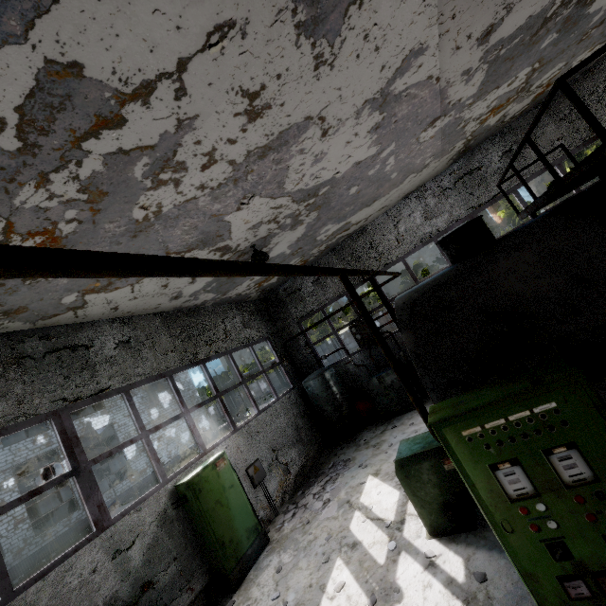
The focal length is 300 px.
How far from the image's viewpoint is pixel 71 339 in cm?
690

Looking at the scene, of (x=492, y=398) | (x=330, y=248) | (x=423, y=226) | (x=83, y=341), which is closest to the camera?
(x=492, y=398)

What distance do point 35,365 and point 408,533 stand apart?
7.86 meters

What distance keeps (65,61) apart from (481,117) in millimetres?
9451

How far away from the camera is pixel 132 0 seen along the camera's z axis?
8.30 ft

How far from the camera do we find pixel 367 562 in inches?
207

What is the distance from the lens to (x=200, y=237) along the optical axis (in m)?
6.50

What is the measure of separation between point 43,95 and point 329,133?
415 cm

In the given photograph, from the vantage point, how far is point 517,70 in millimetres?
6938

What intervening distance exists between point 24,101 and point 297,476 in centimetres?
1106

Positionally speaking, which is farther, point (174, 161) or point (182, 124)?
point (174, 161)

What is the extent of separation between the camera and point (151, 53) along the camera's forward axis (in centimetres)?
295

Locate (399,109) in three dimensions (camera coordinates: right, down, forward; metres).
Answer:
(1.89, -3.80, 5.95)

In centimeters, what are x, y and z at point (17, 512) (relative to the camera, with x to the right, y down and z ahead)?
(-1976, 1451, 2097)

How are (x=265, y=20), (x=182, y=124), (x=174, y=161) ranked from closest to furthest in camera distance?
(x=265, y=20) → (x=182, y=124) → (x=174, y=161)

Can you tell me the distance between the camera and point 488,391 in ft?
9.80

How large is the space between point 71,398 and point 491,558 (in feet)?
25.8

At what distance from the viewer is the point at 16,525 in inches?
813

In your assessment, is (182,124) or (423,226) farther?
(423,226)

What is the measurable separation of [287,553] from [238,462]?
266 centimetres

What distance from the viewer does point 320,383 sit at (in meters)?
12.0

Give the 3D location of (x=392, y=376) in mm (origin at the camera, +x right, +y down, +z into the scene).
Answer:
(3290, 2698, 11141)

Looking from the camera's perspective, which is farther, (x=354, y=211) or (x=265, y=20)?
(x=354, y=211)
